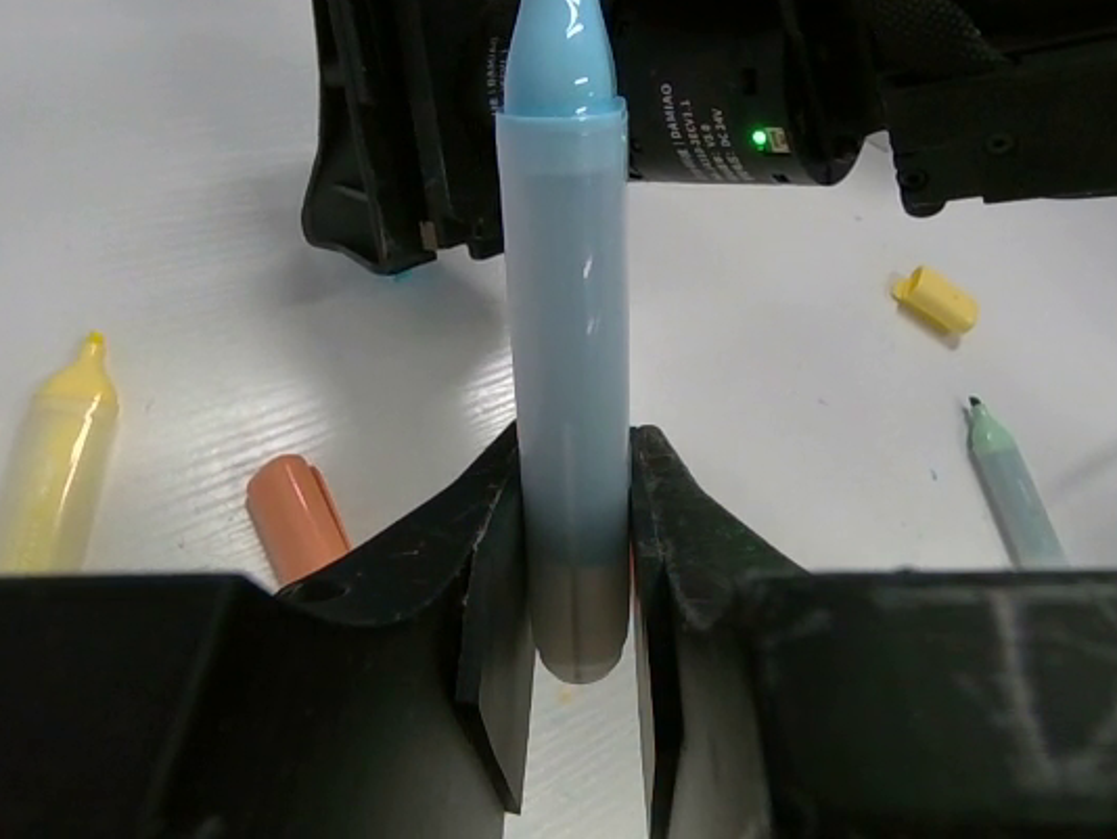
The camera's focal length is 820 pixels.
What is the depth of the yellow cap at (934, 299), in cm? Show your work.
Real size ≈ 4.5 cm
Edges: (903, 278), (974, 327)
Size in pixels = √((974 - 903)² + (327 - 278)²) = 86 px
Depth = focal length × real size / size in pixels = 820 × 4.5 / 86 = 42.9 cm
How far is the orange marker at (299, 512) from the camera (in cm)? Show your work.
Real size ≈ 2.6 cm
Edges: (255, 532), (334, 498)
Size in pixels = √((334 - 255)² + (532 - 498)²) = 86 px
Depth = focal length × real size / size in pixels = 820 × 2.6 / 86 = 24.8 cm
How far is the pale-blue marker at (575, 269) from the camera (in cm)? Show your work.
Real size ≈ 1.5 cm
Edges: (506, 270), (625, 269)
Size in pixels = √((625 - 506)² + (270 - 269)²) = 119 px
Depth = focal length × real size / size in pixels = 820 × 1.5 / 119 = 10.3 cm
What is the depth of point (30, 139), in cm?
29.4
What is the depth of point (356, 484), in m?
0.282
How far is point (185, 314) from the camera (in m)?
0.286
